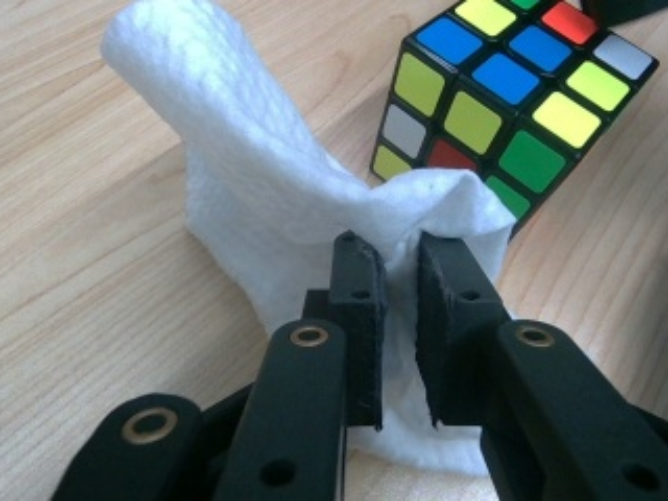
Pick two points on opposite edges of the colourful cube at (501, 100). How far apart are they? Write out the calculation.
Actual span ≈ 5.5 cm
Opposite edges: (399, 62), (598, 137)
Apparent span = √((598 − 399)² + (137 − 62)²) = 213 px
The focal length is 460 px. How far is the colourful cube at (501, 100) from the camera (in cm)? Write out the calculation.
Depth = focal length × actual span ÷ apparent span = 460 × 5.5 ÷ 213 = 11.9 cm
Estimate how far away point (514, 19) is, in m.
0.122
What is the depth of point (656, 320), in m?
0.157
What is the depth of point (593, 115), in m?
0.110
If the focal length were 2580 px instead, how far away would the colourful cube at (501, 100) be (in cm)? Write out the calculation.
Depth = focal length × actual span ÷ apparent span = 2580 × 5.5 ÷ 213 = 66.6 cm
